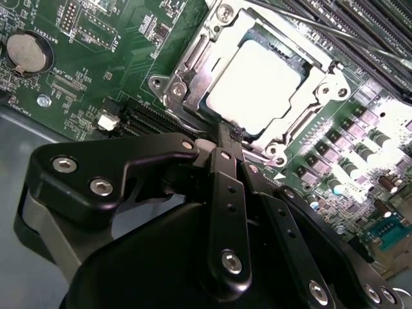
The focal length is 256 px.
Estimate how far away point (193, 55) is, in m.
0.13
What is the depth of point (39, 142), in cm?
15.8
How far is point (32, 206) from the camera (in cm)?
7.1
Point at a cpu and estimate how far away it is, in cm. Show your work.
Pixel: (254, 87)
Endpoints: (234, 122), (278, 57)
Apparent size = sqrt((278 - 234)**2 + (122 - 57)**2) = 78 px
True size ~ 4.2 cm
Distance = focal length * true size / apparent size = 256 * 4.2 / 78 = 13.8 cm
